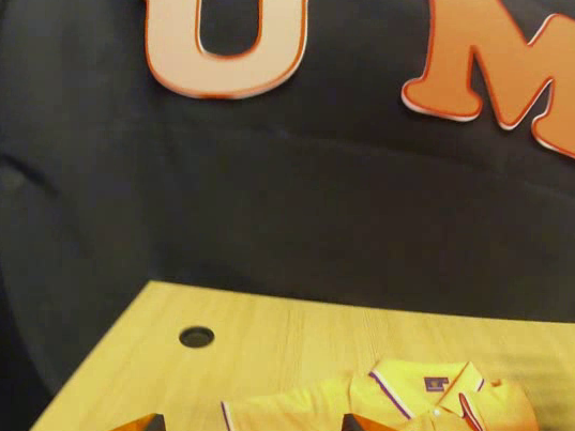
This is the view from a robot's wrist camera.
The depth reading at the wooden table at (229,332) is 20.9 in.
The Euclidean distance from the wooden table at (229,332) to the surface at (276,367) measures 4.5 in.
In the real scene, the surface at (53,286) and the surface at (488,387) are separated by 35.4 in, point to point.
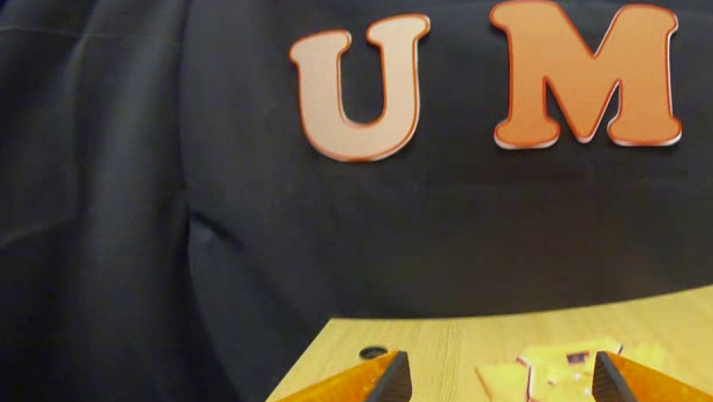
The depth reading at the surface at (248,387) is 36.7 in.
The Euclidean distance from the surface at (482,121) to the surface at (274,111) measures 18.2 in.
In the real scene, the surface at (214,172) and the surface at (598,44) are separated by 36.3 in, point to point.
